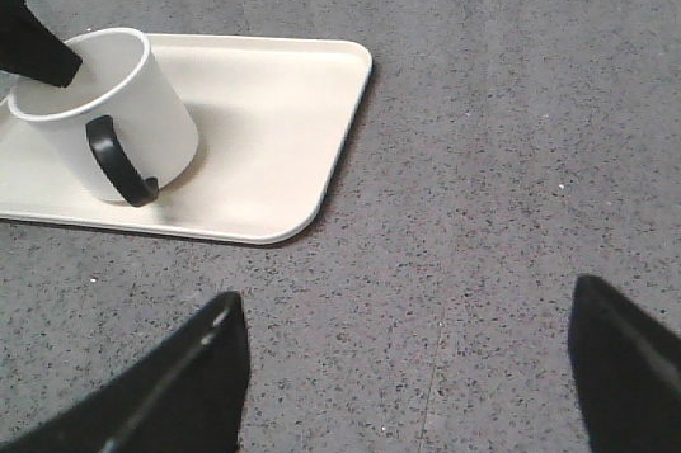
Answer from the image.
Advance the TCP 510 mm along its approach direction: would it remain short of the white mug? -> no
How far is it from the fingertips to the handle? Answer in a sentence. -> The handle sits 310 mm from the gripper's fingertips.
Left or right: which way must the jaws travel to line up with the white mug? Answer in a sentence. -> Horizontally, the white mug is offset from the gripper to the left.
